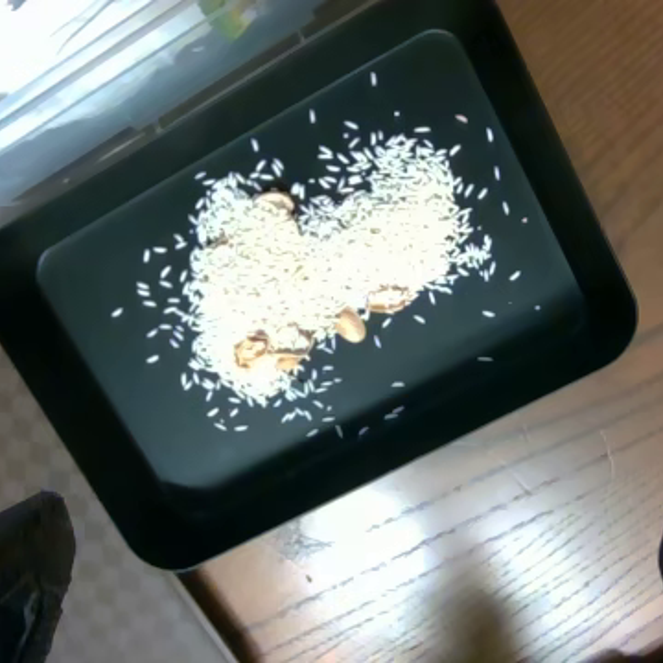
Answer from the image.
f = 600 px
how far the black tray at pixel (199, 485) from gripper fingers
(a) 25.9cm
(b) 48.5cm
a
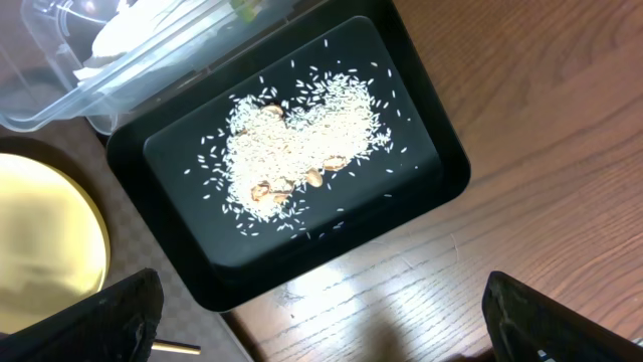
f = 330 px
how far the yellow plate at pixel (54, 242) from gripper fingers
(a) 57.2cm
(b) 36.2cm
b
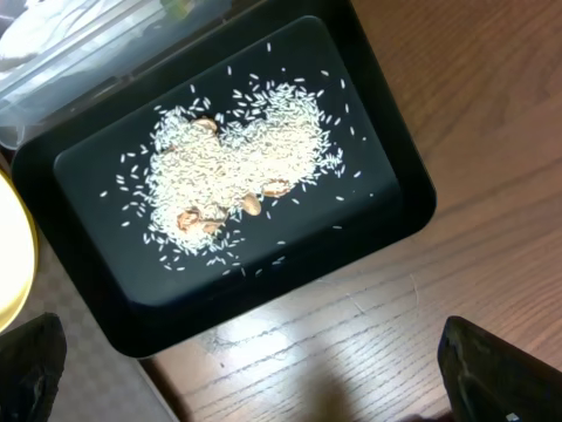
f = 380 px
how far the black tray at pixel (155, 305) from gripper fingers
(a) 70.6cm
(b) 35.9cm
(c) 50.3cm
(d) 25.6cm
d
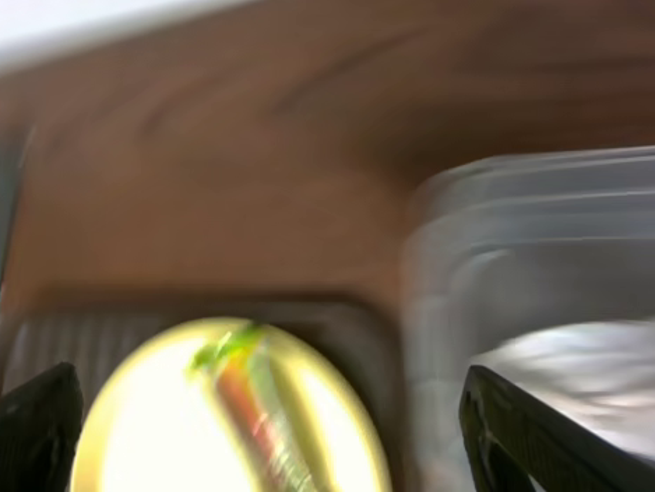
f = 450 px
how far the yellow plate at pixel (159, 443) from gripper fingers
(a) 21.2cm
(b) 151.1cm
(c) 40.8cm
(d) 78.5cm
a
